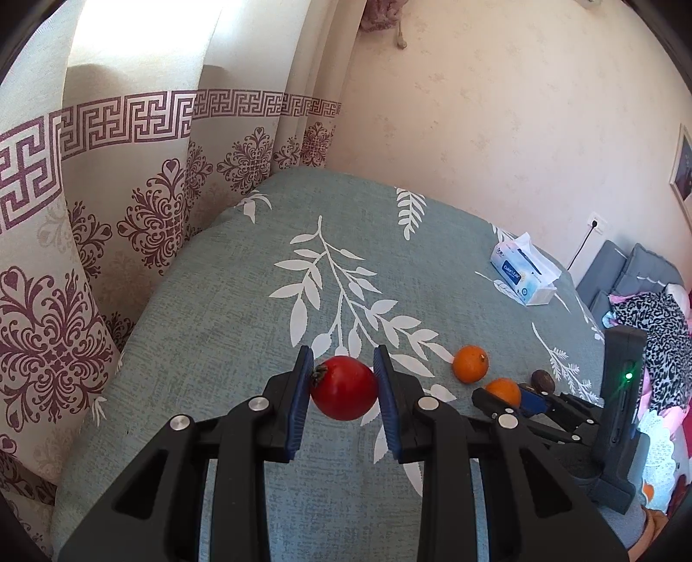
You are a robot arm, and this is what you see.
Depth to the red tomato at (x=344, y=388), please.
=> It's 10.1 cm away.
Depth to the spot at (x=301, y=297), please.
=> It's 26.8 cm away.
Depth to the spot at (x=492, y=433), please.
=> It's 6.2 cm away.
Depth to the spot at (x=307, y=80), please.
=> It's 43.7 cm away.
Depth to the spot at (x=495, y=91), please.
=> It's 77.0 cm away.
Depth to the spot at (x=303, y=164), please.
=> It's 73.4 cm away.
